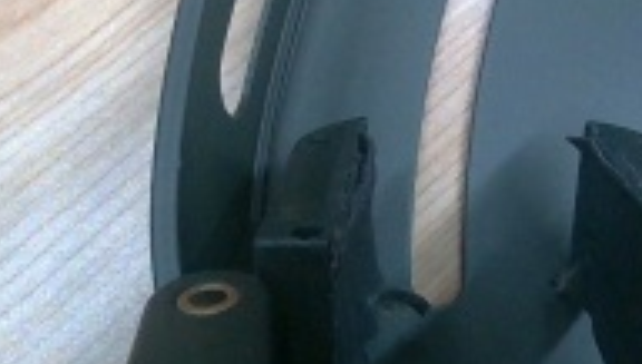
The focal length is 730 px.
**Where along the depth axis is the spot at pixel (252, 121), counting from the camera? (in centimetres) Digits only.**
9.9

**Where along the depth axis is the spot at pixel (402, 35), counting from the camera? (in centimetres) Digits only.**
10.6

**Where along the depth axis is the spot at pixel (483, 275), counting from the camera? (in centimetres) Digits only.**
9.8

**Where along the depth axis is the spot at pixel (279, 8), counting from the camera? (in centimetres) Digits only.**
10.4

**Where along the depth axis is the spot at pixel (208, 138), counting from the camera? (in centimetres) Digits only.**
8.8

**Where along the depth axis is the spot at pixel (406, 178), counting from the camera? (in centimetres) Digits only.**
10.2

